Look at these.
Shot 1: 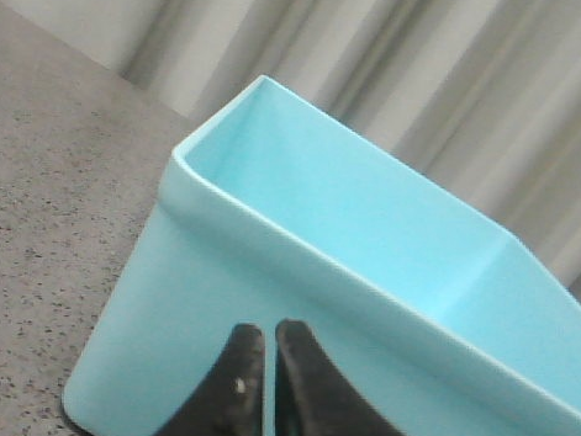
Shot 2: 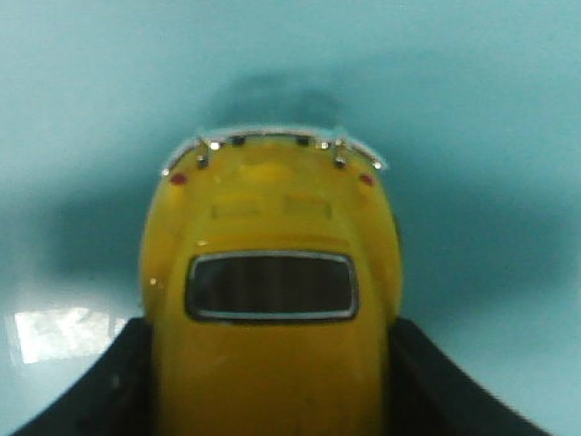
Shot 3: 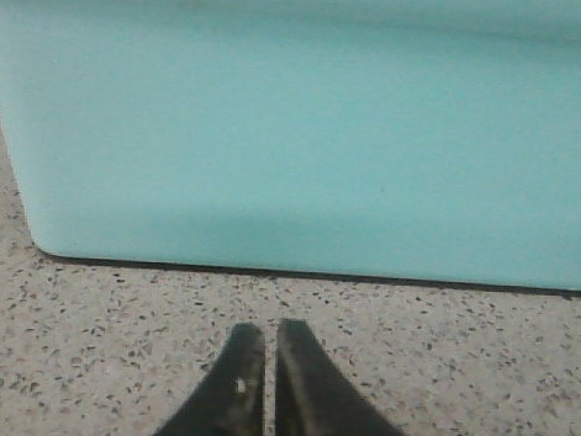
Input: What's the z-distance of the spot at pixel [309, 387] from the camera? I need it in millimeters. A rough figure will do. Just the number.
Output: 86
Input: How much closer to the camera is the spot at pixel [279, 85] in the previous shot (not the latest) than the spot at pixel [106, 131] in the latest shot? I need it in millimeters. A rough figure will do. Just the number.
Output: 30
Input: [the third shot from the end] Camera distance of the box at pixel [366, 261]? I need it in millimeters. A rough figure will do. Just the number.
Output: 484
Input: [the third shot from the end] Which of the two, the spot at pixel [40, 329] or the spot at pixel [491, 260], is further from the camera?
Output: spot at pixel [491, 260]
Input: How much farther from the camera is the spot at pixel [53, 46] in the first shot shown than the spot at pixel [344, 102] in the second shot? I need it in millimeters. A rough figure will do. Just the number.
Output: 432
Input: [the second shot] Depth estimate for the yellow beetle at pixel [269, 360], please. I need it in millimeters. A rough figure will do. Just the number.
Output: 90
